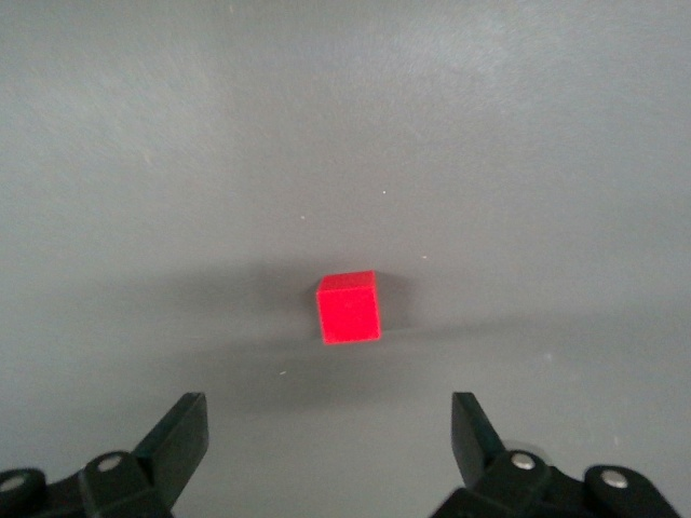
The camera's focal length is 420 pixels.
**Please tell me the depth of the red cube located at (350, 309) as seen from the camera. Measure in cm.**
24.5 centimetres

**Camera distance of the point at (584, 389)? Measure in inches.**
11.5 inches

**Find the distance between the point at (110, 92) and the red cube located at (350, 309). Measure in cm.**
20.3 centimetres

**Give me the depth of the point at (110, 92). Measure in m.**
0.261 metres

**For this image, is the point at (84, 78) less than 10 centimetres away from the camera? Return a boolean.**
False

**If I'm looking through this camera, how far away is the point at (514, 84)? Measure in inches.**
9.8 inches

